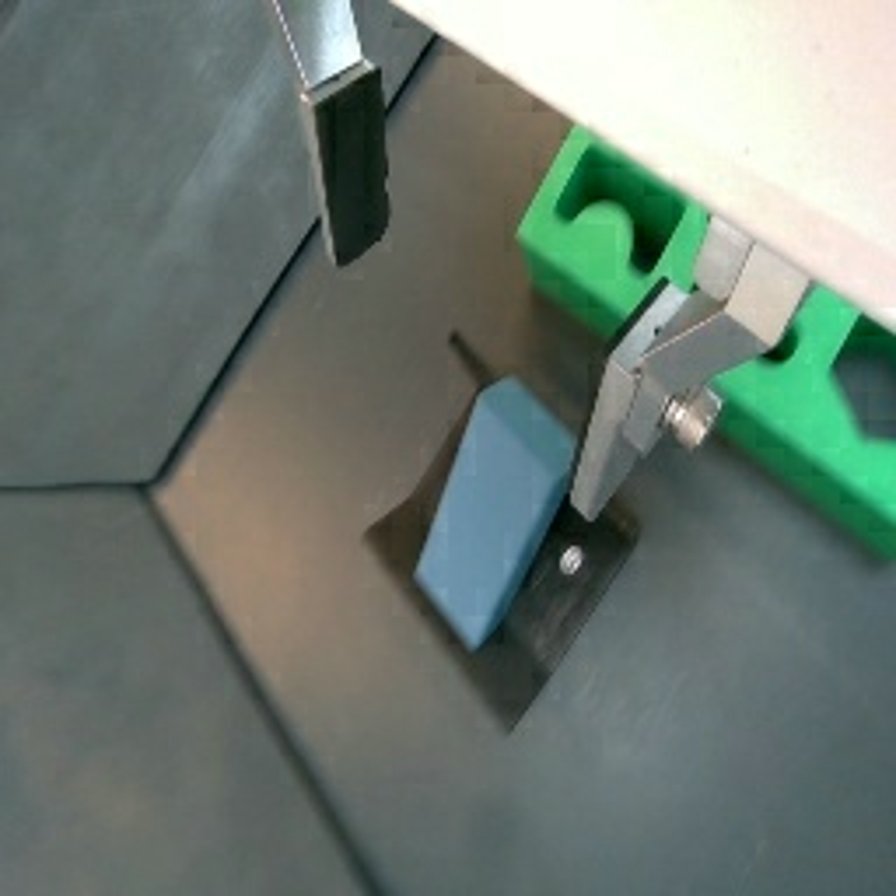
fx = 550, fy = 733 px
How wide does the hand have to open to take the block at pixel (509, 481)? ~5.6 cm
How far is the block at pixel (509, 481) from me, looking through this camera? ~26.0 cm
